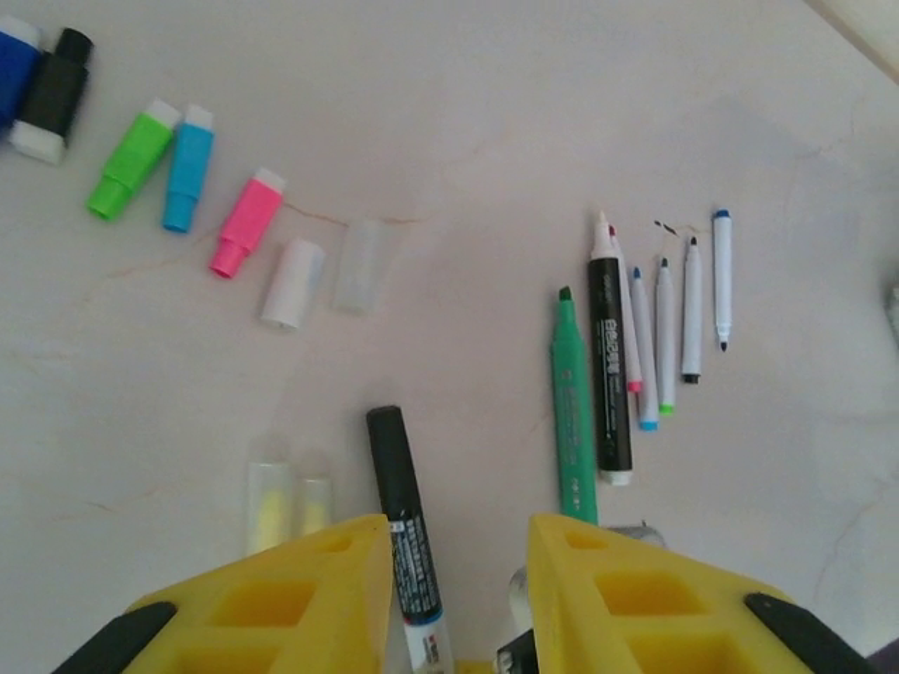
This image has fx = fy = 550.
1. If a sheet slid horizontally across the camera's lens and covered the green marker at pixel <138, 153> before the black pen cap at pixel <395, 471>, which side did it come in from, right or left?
left
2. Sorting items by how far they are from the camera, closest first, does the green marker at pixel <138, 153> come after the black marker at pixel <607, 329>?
no
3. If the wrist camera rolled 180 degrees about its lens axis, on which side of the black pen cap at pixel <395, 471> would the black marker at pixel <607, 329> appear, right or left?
left
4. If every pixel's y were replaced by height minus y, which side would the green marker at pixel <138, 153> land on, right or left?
left
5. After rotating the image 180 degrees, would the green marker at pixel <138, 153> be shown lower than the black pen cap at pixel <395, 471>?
yes
